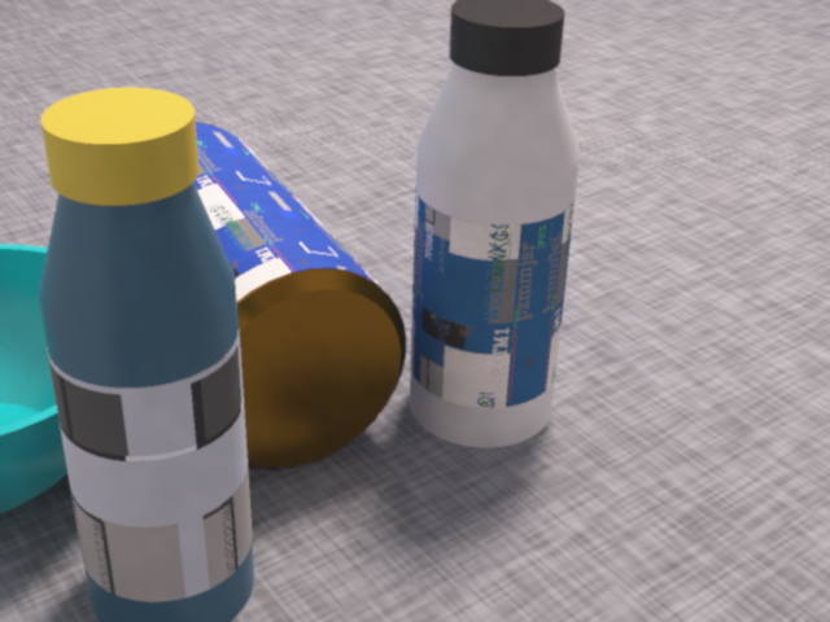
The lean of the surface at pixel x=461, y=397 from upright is 0 deg.
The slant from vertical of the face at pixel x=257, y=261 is 78 deg.
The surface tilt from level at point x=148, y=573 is 90 deg.
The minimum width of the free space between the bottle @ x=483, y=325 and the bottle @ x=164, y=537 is 74 mm.
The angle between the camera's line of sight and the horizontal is 32 deg.
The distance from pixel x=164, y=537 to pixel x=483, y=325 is 111 mm.
